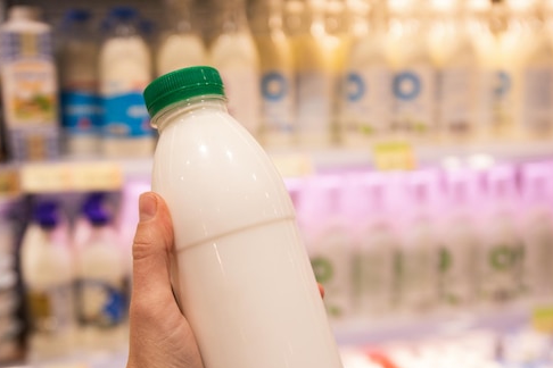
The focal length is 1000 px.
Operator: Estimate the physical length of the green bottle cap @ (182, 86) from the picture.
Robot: 1.6 inches.
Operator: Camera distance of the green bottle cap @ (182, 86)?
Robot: 19.7 inches.
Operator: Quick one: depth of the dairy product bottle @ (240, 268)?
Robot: 19.1 inches.
